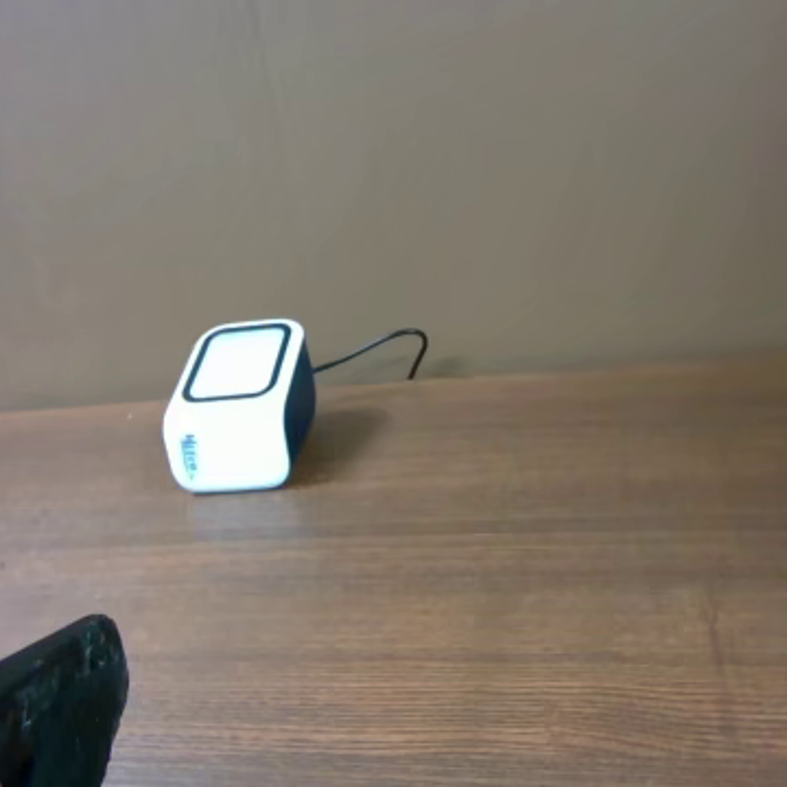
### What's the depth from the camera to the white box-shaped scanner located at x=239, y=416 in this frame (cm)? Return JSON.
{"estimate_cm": 48.8}

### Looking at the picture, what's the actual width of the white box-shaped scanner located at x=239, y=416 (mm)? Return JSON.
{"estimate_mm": 101}

